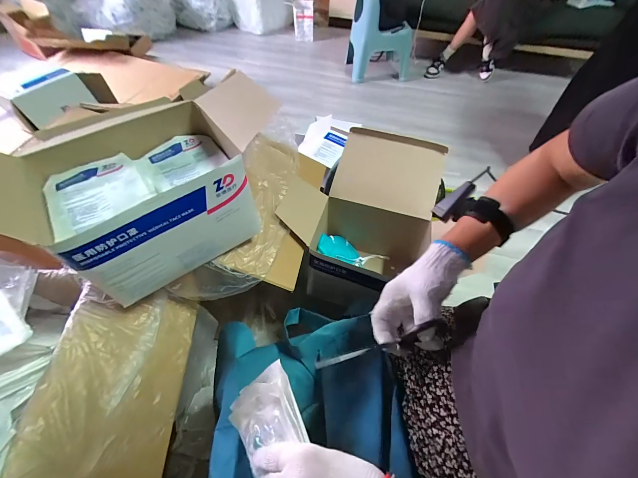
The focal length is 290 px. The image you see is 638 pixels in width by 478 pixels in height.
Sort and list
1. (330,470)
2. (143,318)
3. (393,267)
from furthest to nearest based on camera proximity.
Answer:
(393,267), (143,318), (330,470)

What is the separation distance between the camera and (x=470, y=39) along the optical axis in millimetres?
2247

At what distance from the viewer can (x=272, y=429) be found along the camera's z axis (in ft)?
0.970

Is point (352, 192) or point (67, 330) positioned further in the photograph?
point (352, 192)

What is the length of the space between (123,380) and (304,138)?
1277 millimetres

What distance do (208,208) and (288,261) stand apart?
0.217 meters

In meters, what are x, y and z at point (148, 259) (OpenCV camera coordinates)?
(-0.250, 0.030, 0.422)

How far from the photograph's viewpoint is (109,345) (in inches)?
17.97

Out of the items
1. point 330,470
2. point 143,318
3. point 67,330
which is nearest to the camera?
point 330,470

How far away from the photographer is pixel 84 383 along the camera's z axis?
16.44 inches

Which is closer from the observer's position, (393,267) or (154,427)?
(154,427)

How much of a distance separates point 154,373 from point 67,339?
0.138 m

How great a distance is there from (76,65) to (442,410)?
2337 millimetres

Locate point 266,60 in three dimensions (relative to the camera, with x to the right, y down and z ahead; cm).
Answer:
(-44.4, -151.8, 244.2)

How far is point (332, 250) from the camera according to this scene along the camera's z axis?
0.777 metres

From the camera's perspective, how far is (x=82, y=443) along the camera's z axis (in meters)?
0.387

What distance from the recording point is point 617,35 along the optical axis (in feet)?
3.519

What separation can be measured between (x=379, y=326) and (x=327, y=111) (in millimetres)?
2167

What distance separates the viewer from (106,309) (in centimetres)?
47.7

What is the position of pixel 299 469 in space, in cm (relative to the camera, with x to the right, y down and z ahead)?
(-1.6, 18.9, 23.6)

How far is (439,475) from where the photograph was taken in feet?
1.109

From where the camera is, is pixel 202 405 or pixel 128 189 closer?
pixel 128 189

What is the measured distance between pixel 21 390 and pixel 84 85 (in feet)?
4.299
